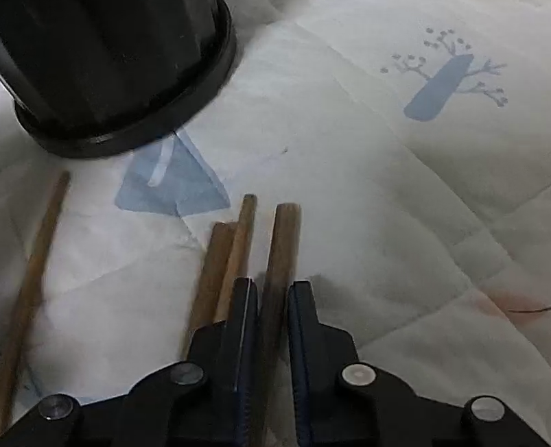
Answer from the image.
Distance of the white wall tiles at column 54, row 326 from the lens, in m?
No white wall tiles visible.
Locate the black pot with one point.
column 88, row 8
